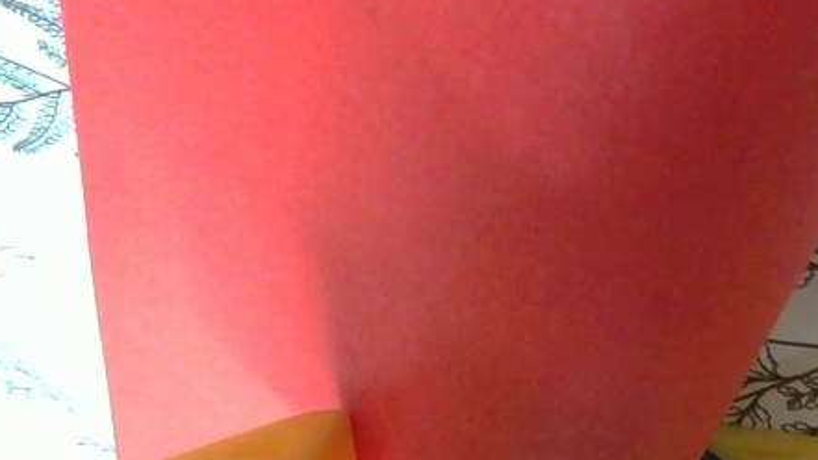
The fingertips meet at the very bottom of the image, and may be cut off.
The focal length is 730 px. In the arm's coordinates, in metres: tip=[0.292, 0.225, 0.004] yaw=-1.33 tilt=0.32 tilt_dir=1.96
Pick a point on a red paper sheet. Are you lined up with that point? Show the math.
Red paper sheet: at (496, 41)
Where the gripper would land: (524, 438)
Error right in the image ≈ -0.001 m
Error up in the image ≈ 0.055 m
Image right, in the arm's axes = (cos(yaw), sin(yaw)) = (cos(-1.33), sin(-1.33)) = (0.238, -0.971)
Image up, in the arm's axes = (-sin(yaw), cos(yaw)) = (0.971, 0.238)
Move = error right × image right + error up × image up = -0.001 × (0.238, -0.971) + 0.055 × (0.971, 0.238) = (0.053, 0.014) m
New position = tip + move = (0.292, 0.225) + (0.053, 0.014) = (0.345, 0.239) m
Distance to move = √(0.053² + 0.014²) = 0.055 m
Lined up (within 0.02 m)? 0.055 ≥ 0.02, so no
